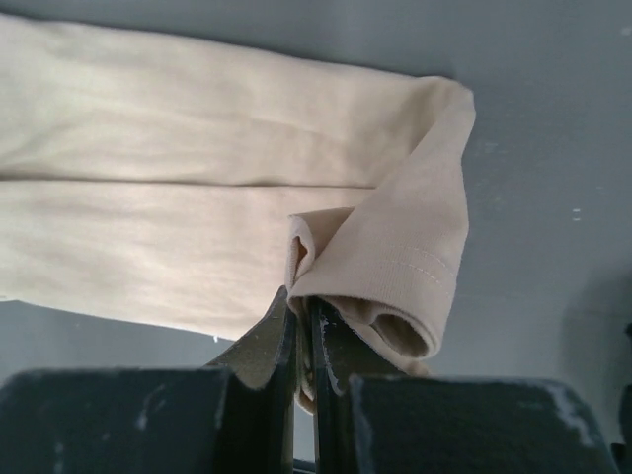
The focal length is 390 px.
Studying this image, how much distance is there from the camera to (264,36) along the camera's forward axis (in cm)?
19.4

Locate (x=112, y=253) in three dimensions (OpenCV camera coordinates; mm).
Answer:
(-133, 9, 251)

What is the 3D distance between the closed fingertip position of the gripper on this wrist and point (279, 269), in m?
0.10

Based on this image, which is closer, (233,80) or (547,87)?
(547,87)

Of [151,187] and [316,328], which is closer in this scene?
[316,328]

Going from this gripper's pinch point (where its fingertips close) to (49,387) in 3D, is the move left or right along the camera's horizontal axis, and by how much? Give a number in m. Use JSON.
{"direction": "left", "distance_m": 0.019}

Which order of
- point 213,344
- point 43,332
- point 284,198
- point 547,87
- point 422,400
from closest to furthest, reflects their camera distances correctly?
point 422,400, point 547,87, point 284,198, point 213,344, point 43,332

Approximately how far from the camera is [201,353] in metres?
0.29

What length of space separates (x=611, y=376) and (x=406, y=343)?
0.646 ft

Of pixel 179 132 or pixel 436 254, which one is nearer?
pixel 436 254

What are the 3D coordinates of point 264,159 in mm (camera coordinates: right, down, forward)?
(-29, -46, 219)

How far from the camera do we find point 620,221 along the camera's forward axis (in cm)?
19.9

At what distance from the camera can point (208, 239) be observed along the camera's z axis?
242 mm

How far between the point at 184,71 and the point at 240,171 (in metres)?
0.06

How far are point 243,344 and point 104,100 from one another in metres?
0.19

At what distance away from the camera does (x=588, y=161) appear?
190mm

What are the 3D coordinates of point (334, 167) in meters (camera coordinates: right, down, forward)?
(0.010, -0.040, 0.214)

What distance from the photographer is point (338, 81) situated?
7.69 inches

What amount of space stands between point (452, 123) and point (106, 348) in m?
0.30

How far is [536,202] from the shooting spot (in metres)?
0.20

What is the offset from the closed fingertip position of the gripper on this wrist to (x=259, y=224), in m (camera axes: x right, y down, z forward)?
(-0.031, -0.030, 0.087)

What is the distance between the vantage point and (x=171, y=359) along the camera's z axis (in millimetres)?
303

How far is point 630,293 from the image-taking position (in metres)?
0.21

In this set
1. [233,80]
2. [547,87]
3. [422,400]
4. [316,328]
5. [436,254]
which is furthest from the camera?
[233,80]

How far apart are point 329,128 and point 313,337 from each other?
0.14 m

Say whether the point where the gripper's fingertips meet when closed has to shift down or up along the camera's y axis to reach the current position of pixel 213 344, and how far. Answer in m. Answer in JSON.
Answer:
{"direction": "down", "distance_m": 0.057}

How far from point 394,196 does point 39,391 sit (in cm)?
13.0
